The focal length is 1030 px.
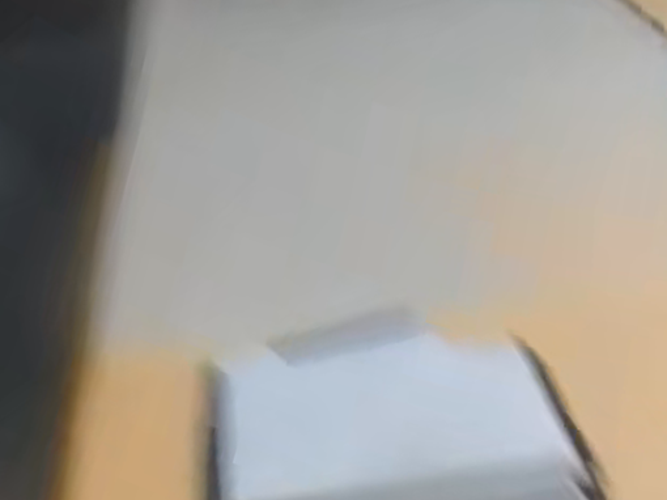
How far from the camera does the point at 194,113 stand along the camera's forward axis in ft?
4.46

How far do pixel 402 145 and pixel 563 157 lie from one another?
0.24 m

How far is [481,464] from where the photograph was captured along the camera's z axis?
1.500 feet

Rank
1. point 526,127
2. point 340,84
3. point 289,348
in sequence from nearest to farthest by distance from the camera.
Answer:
point 289,348
point 526,127
point 340,84

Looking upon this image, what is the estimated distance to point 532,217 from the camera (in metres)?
1.09

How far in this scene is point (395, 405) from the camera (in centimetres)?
50.2

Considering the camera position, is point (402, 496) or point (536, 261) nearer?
point (402, 496)

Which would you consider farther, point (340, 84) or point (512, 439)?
point (340, 84)

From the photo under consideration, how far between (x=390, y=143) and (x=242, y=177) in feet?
0.71

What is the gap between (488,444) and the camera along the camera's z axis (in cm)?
46.8

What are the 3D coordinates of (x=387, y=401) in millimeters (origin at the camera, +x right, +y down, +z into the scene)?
(27, 75, 506)

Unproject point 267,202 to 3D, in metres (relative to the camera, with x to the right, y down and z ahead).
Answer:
(-0.091, -0.066, 1.412)

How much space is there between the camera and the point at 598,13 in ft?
3.35

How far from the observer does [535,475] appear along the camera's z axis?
0.45 m

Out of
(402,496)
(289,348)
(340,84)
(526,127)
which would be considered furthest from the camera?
(340,84)

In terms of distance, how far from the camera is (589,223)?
38.82 inches

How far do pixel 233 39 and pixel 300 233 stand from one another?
27.1 centimetres

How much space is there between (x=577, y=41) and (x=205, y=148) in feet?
1.78

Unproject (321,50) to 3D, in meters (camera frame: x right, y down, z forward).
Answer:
(-0.015, -0.237, 1.235)

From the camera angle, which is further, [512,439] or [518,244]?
[518,244]

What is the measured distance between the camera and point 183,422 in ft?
1.63

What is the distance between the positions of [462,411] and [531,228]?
2.066ft

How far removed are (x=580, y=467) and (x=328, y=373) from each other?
0.462 ft
